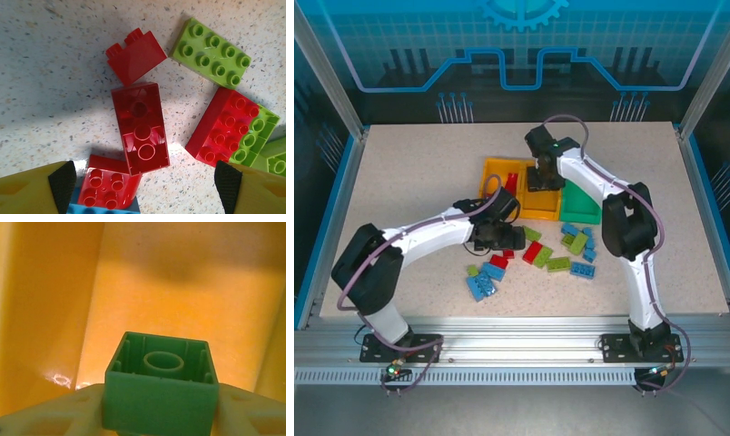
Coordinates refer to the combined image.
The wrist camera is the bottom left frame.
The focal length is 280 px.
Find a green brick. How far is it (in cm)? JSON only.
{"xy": [161, 387], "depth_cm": 7.8}
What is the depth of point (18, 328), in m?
0.09
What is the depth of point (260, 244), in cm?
14.1
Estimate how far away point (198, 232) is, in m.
0.14
